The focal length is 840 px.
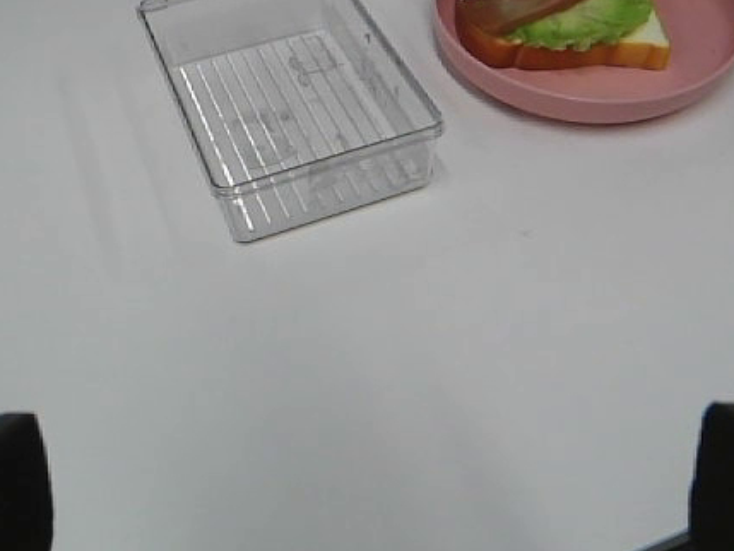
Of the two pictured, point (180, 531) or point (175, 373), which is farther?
point (175, 373)

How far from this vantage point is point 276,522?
0.37m

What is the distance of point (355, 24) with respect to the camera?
0.54 m

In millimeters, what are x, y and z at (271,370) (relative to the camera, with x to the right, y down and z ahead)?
(-47, 47, 420)

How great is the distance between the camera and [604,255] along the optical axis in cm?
46.2

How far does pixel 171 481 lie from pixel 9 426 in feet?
0.94

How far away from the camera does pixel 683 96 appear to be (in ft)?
1.67

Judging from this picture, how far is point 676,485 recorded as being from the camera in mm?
379

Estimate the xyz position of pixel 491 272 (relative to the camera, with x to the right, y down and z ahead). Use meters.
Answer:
(0.068, -0.001, 0.456)

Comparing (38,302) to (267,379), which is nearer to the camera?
(267,379)

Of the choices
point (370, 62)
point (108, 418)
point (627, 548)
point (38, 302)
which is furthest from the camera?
point (370, 62)

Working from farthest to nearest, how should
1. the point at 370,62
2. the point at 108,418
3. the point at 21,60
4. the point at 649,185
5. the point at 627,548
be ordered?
1. the point at 21,60
2. the point at 370,62
3. the point at 649,185
4. the point at 108,418
5. the point at 627,548

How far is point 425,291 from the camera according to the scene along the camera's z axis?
44.9 cm

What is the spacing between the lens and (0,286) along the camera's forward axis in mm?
456

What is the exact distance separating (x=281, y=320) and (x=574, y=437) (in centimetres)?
15.5

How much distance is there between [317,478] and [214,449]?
50 millimetres

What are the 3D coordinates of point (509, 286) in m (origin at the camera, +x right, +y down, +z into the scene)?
(0.076, 0.006, 0.450)

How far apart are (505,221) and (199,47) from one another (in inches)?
9.75

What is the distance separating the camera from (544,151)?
515 mm

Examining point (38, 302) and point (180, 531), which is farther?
point (38, 302)

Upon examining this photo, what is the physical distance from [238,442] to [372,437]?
62 millimetres

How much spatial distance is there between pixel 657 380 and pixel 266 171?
0.821 feet

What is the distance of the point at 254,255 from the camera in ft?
1.53
